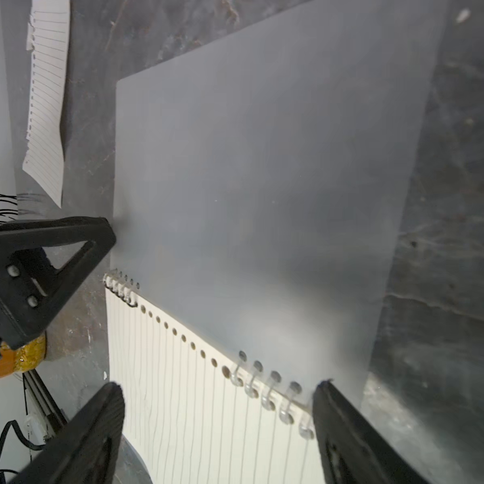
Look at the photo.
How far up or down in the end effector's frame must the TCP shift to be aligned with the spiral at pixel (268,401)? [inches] 1.5 down
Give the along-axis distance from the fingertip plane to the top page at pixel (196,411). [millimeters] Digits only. 48
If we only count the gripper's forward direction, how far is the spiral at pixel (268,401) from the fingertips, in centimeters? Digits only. 2.4
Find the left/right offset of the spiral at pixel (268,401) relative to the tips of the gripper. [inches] 0.9 to the right
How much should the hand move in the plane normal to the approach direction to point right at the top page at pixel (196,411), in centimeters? 1.5 to the left, 8.3 down
